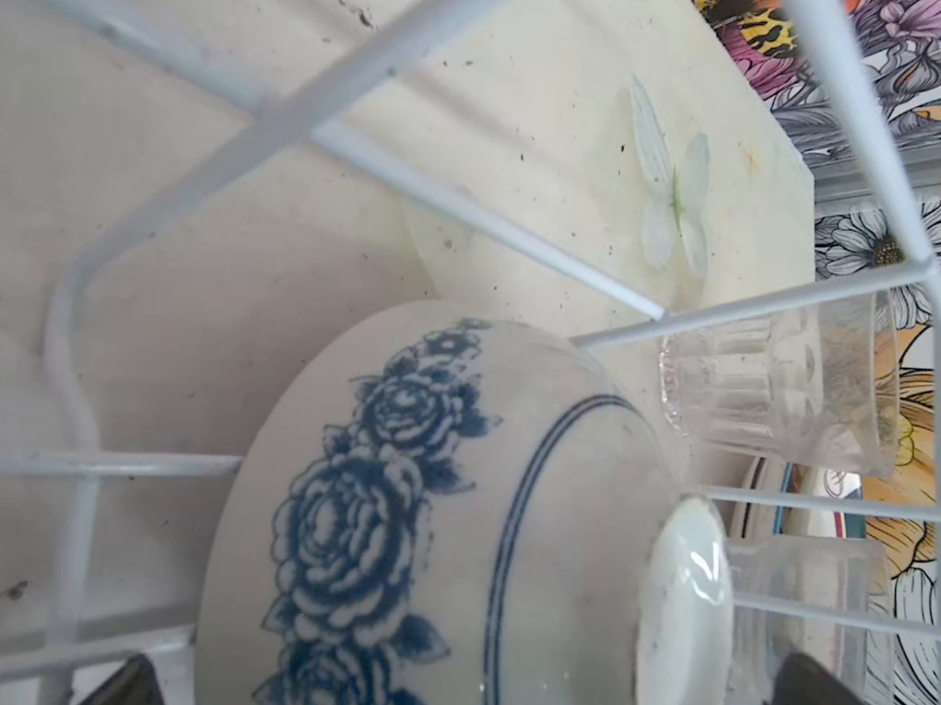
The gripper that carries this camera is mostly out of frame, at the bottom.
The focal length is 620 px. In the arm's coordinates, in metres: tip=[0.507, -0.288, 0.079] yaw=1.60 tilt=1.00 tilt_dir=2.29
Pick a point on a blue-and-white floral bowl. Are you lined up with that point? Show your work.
Blue-and-white floral bowl: at (417, 618)
Spot straight below the gripper: (242, 616)
Offset right in the image ≈ -0.012 m, after correcting for the viewing angle (in raw pixels, the point is right of the landing spot)
Offset up in the image ≈ 0.013 m
Image right, in the arm's axes = (cos(yaw), sin(yaw)) = (cos(1.60), sin(1.60)) = (-0.029, 1.000)
Image up, in the arm's axes = (-sin(yaw), cos(yaw)) = (-1.000, -0.029)
Move = offset right × image right + offset up × image up = -0.012 × (-0.029, 1.000) + 0.013 × (-1.000, -0.029) = (-0.013, -0.012) m
New position = tip + move = (0.507, -0.288) + (-0.013, -0.012) = (0.494, -0.300) m
Length of the move = √((-0.013)² + (-0.012)²) = 0.018 m
Lined up (within 0.02 m)? 0.018 < 0.02, so yes
